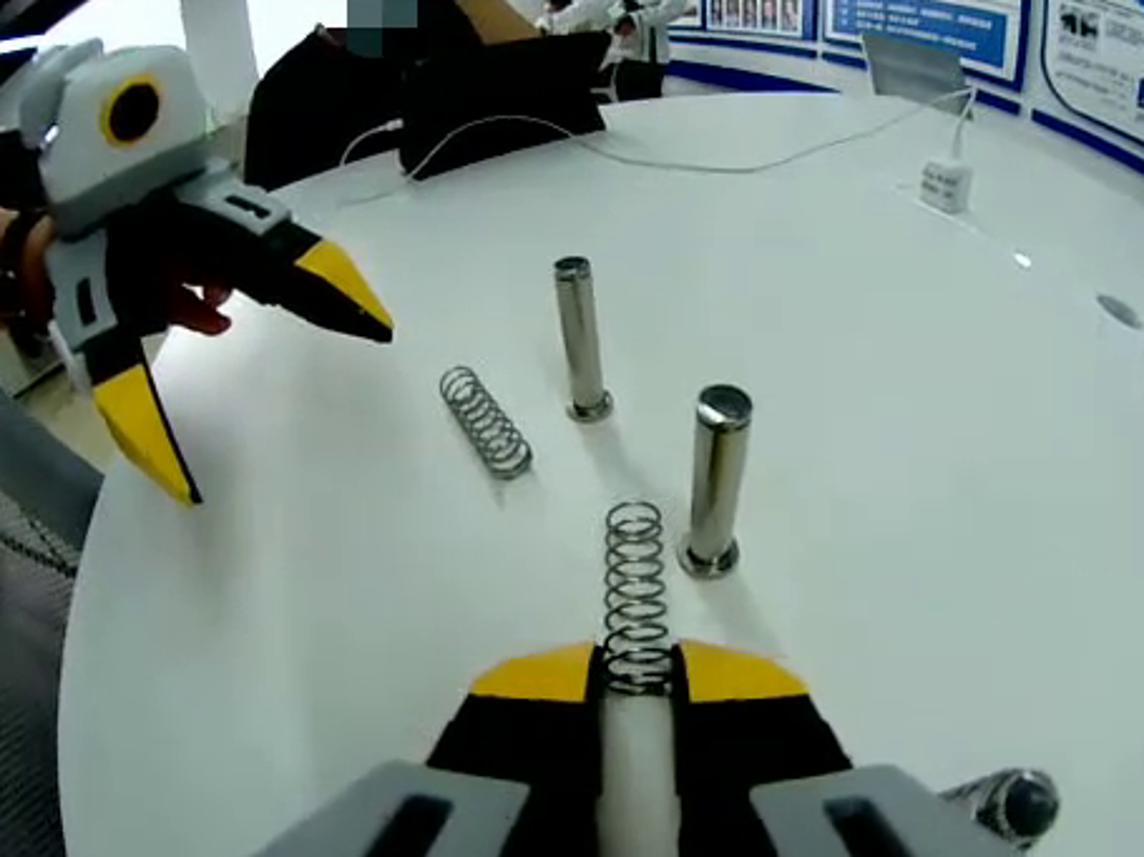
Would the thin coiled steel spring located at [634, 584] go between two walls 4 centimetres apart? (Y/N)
Y

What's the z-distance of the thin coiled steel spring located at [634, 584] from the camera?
about 13.8 centimetres

